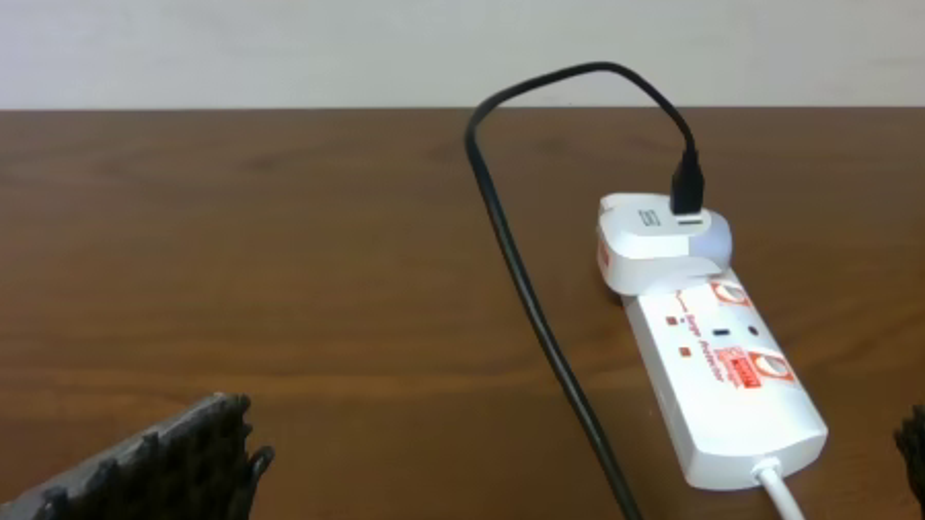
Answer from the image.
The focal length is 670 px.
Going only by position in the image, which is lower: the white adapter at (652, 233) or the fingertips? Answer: The fingertips
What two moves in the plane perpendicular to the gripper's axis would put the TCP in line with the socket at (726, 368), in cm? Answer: Right: 7.2 cm / down: 12.0 cm
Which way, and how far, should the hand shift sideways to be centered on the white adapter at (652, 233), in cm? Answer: Right: 4.3 cm
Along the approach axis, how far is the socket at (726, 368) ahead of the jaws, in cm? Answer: 17.6 cm
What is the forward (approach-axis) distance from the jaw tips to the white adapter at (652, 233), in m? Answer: 0.237 m
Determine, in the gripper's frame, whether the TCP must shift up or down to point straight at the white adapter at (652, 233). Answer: Down
